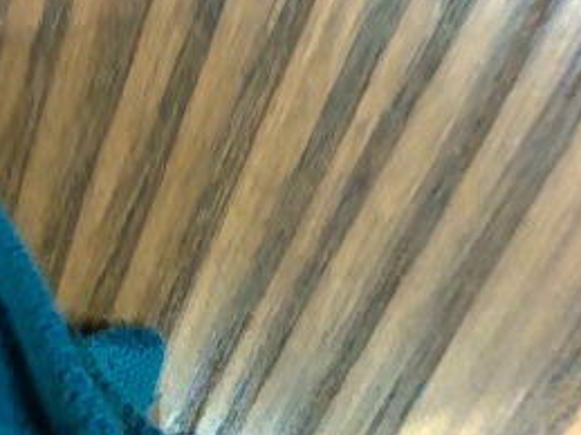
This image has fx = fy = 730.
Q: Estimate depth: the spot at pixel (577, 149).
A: 0.089 meters, roughly.
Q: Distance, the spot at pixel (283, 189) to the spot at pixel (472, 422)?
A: Approximately 0.041 meters.
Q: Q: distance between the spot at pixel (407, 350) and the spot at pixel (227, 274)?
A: The distance is about 0.025 meters.
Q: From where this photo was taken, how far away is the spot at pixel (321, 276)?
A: I'd estimate 0.089 meters.
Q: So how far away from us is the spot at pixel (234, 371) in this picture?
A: I'd say 0.092 meters.
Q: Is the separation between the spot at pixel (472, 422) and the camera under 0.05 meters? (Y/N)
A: N
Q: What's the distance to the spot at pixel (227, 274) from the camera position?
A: About 0.087 meters from the camera.
